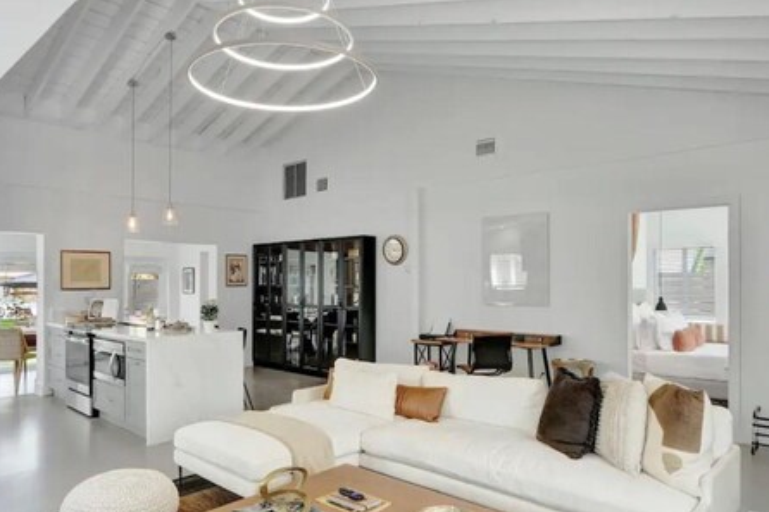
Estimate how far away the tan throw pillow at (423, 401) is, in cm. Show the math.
Edge pixels: (394, 403), (444, 403)
Actual size ≈ 35.1 cm
Size in pixels = 444 − 394 = 50 px
Focal length ≈ 560 px
Depth = focal length × actual size / size in pixels = 560 × 35.1 / 50 = 393.1 cm
